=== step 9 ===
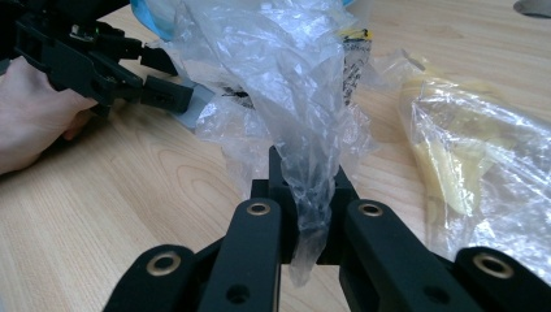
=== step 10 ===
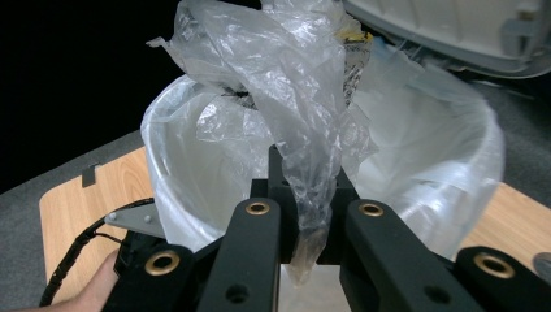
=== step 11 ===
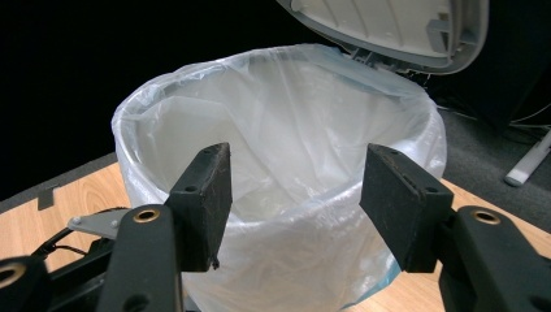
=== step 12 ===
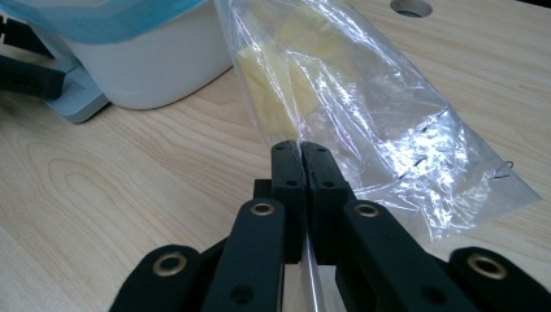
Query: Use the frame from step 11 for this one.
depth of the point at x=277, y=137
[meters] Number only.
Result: 0.324
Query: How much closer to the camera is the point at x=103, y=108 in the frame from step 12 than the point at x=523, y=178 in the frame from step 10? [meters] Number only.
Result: 0.908
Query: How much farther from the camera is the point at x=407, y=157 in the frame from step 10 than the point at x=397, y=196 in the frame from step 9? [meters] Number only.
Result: 0.057
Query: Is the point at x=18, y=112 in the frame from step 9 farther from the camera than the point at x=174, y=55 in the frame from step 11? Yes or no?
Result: no
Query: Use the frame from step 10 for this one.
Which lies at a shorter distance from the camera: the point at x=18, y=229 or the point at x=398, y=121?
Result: point at x=398, y=121
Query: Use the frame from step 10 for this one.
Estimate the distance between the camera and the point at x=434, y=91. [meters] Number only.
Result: 0.190
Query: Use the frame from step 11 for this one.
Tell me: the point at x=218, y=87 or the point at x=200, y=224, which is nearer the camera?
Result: point at x=200, y=224
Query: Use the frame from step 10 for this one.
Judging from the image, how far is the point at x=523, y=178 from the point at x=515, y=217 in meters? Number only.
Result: 1.044
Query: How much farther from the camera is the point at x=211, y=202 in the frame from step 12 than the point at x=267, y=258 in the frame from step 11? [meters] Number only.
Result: 0.066
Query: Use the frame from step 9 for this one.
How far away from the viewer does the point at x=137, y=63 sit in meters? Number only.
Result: 0.352
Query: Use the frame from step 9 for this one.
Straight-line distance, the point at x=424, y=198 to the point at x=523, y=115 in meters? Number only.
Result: 0.071
